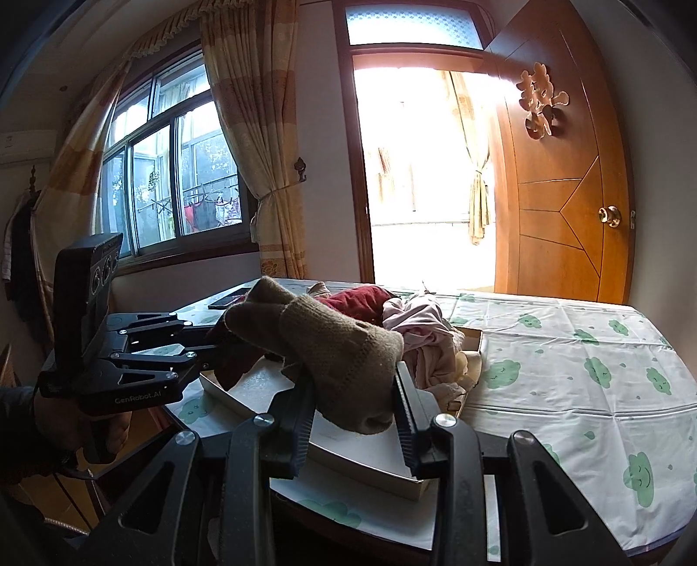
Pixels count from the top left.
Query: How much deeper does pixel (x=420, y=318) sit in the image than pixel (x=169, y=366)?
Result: 12.3 centimetres
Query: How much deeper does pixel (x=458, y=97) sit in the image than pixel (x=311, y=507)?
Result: 201.8 centimetres
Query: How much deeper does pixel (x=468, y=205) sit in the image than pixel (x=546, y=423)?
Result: 246.3 centimetres
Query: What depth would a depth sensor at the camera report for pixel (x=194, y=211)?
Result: 145.9 centimetres
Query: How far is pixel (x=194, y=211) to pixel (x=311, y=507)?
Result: 179.3 centimetres
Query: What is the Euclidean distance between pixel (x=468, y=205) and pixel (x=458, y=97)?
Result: 129.9 centimetres
